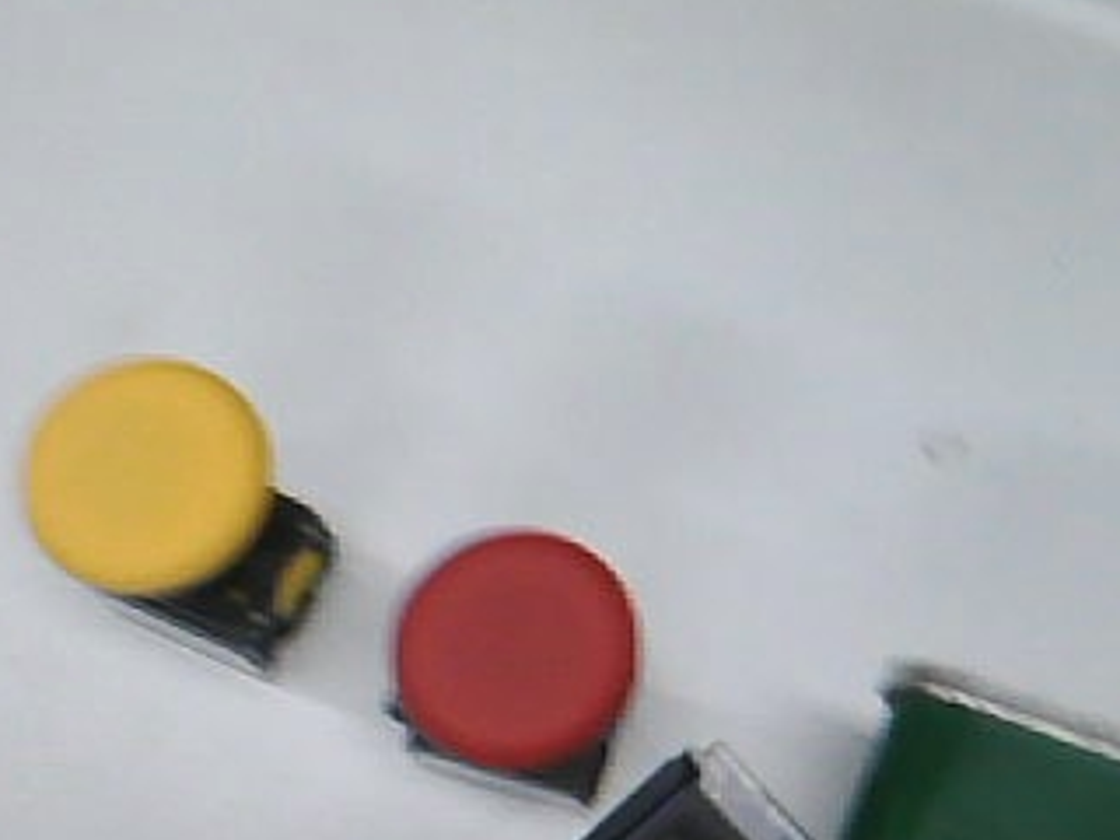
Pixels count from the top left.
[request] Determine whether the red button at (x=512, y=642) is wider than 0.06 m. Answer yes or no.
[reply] No.
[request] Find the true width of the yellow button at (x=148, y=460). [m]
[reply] 0.037 m.
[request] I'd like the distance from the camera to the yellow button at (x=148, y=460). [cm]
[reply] 26.5 cm.
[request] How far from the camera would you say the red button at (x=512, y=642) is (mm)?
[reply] 261 mm.
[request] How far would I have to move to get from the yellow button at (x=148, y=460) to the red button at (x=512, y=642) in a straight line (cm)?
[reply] 6.3 cm.
